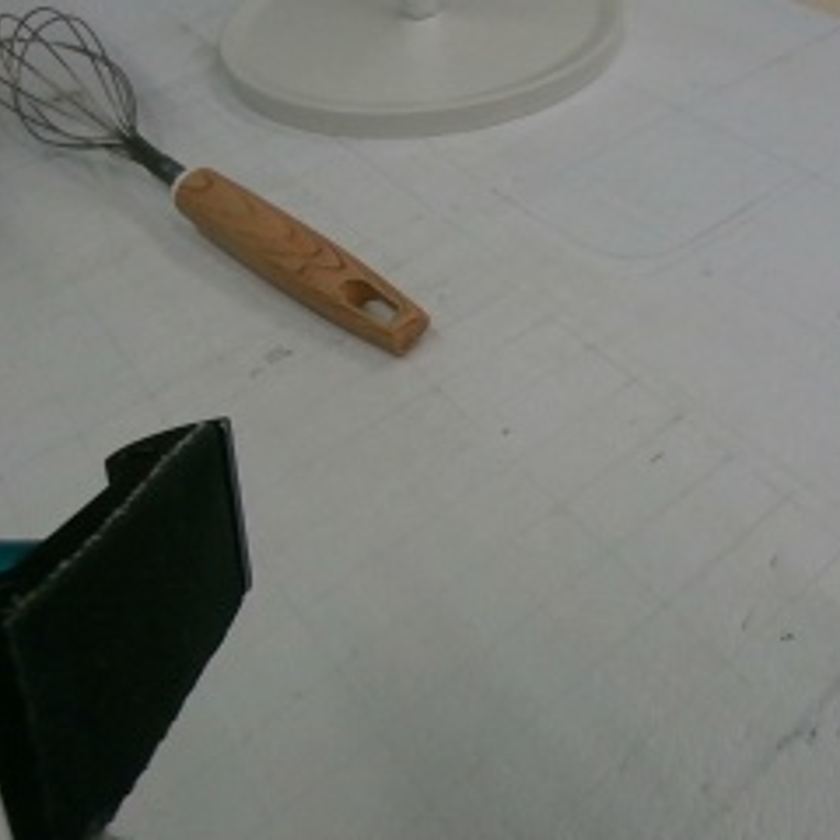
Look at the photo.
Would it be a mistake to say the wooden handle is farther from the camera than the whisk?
yes

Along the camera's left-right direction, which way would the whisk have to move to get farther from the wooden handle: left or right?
left

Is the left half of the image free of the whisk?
no

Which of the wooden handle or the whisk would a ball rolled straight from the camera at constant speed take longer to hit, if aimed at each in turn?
the whisk

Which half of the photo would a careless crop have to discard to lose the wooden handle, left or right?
left

